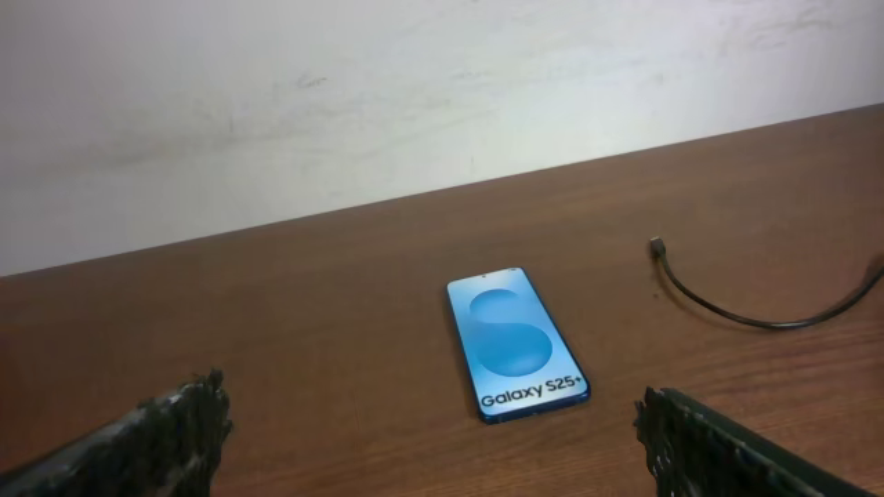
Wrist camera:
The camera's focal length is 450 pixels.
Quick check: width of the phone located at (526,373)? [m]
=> ~0.073 m
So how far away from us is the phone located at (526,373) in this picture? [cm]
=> ~31.5 cm
